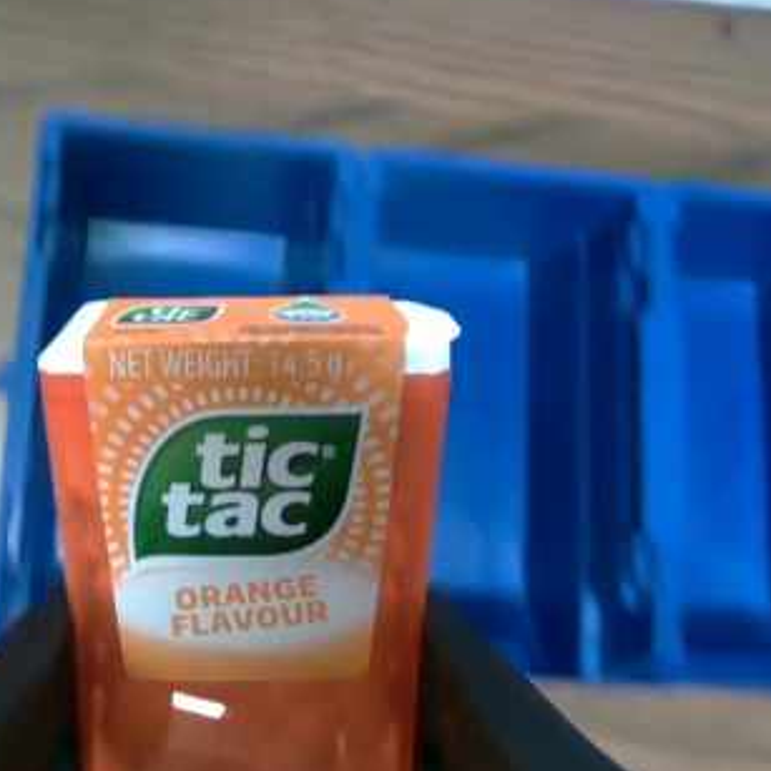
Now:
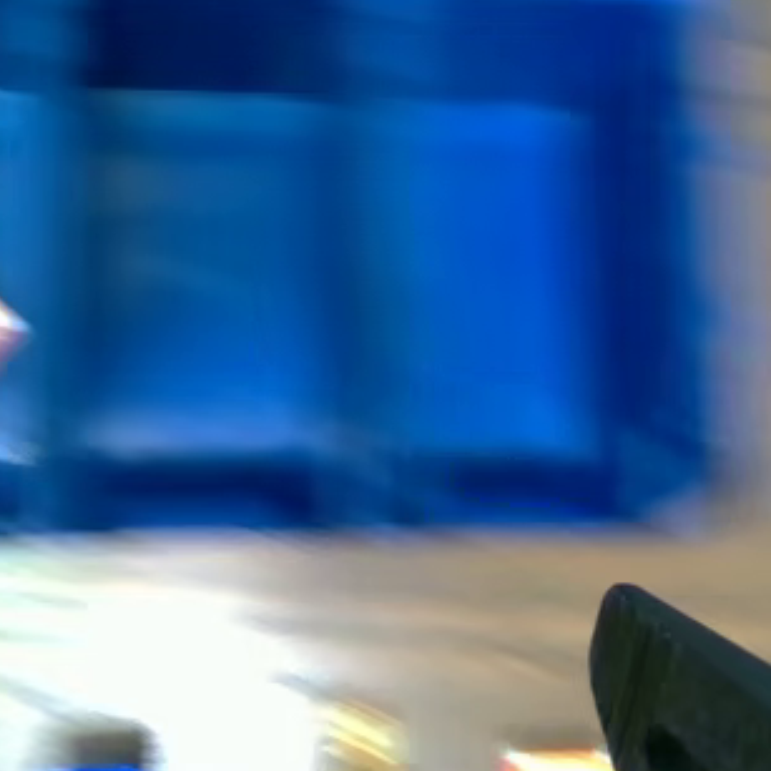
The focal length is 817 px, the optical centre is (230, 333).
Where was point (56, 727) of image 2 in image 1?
out of view
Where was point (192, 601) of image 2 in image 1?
hidden
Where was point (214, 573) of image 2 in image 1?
hidden
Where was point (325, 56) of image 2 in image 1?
[572, 236]
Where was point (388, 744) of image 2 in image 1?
out of view
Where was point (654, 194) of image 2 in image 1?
out of view
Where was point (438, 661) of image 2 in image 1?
out of view
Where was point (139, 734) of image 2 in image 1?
out of view
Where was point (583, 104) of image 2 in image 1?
out of view
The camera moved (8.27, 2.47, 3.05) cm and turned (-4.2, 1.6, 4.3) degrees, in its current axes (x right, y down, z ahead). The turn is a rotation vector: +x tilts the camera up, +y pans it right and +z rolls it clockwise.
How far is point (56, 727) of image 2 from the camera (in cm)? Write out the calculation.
Match in image 1: out of view, so can't triangulate
Depth ~ 27.5 cm
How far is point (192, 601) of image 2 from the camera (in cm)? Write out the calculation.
Match in image 1: hidden, so can't triangulate
Depth ~ 28.4 cm
